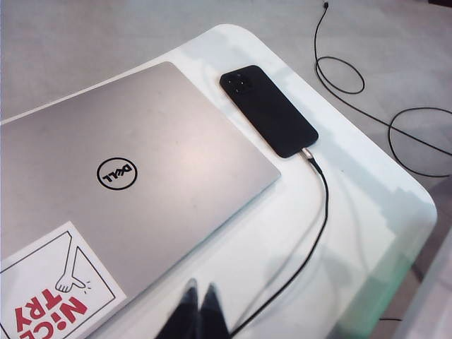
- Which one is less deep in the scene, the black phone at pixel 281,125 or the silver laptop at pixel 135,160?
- The silver laptop
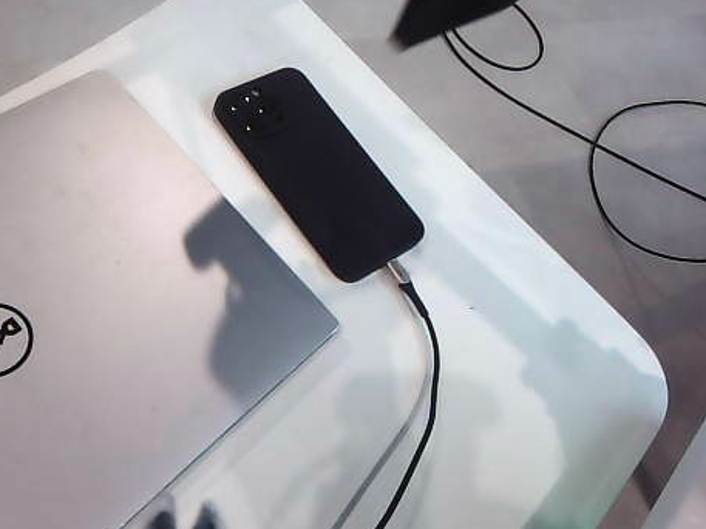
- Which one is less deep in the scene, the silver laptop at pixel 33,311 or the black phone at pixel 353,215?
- The silver laptop
